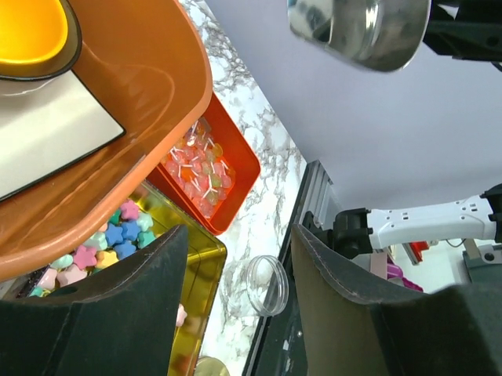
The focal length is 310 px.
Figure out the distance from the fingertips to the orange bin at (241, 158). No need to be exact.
roughly 38cm
